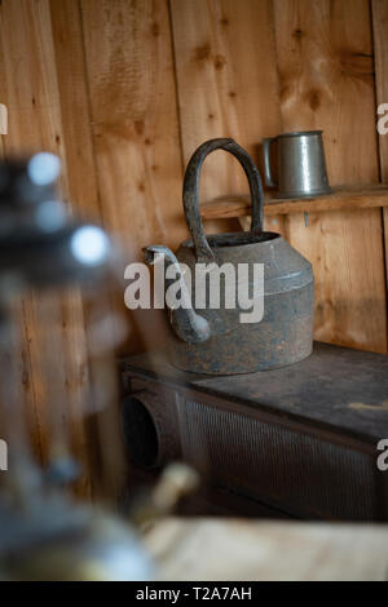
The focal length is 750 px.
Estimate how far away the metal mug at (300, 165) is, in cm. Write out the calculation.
Edges: (262, 164), (326, 164)
True span ≈ 15.6 cm
Span in the image = 326 - 262 = 64 px
Depth = focal length × true span / span in the image = 750 × 15.6 / 64 = 182.8 cm
